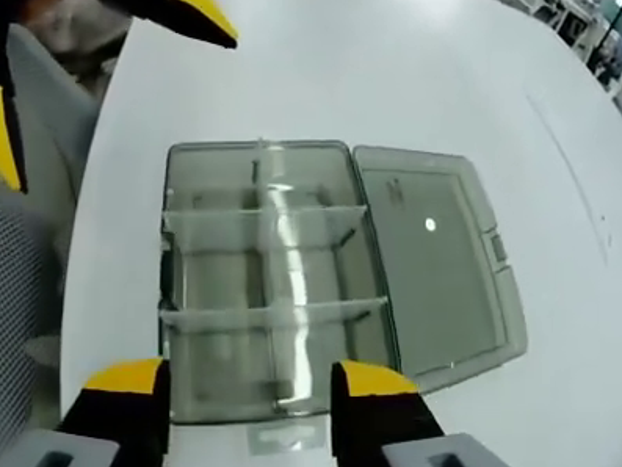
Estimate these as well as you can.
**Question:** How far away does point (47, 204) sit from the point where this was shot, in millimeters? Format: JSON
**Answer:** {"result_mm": 201}

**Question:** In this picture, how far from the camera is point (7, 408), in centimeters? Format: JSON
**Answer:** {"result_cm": 11.9}

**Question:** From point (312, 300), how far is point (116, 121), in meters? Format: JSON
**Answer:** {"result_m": 0.222}

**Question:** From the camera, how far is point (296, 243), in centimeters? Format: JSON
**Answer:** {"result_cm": 22.1}

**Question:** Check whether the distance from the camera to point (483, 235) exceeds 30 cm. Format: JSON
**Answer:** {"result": false}

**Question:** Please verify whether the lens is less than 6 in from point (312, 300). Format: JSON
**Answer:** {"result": false}

